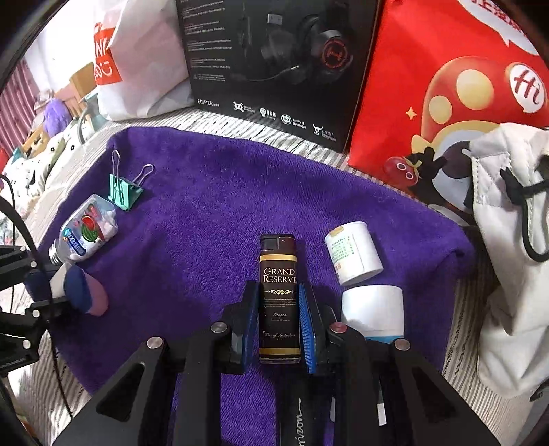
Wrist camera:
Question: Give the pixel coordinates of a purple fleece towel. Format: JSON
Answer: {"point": [213, 219]}

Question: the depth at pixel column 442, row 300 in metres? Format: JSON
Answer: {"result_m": 0.095}

